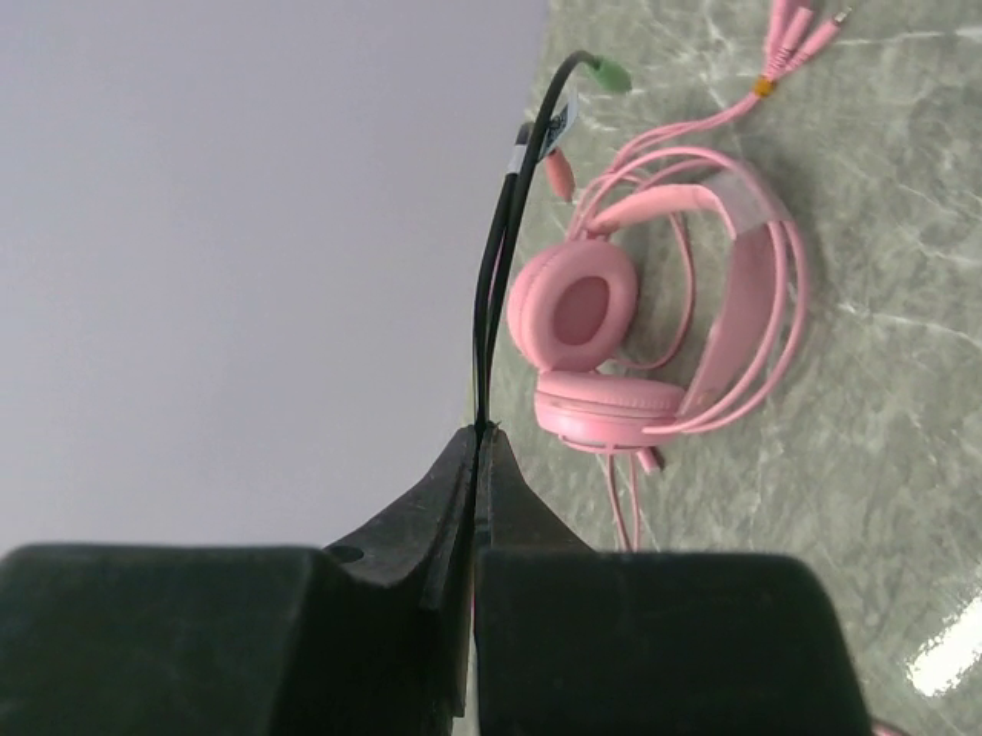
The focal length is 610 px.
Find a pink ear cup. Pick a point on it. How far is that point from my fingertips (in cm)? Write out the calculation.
Where the fingertips would meet: pixel (481, 440), depth ≈ 14.9 cm
Pink ear cup: pixel (594, 410), depth ≈ 38.3 cm
Ahead = object depth - fingertip depth = 38.3 - 14.9 = 23.4 cm
Right of the fingertips ≈ 6.3 cm
Down from the fingertips ≈ 1.0 cm
Total distance = √(ahead² + right² + down²) = √(23.4² + 6.3² + 1.0²) = 24.3 cm
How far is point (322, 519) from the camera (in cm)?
84.3
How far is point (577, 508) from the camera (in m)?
0.573
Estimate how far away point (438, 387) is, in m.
0.792
